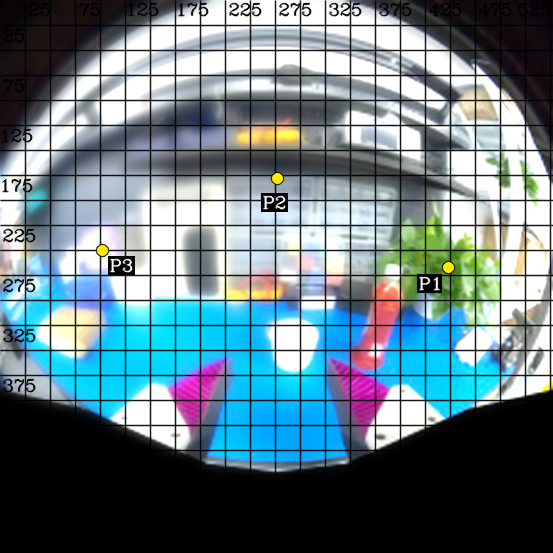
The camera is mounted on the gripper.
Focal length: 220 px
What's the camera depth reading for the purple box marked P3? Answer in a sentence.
The purple box marked P3 sits about 60.5cm away.
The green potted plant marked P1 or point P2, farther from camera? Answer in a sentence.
That would be point P2.
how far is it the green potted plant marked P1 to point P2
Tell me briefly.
Straight line: 54.5cm.
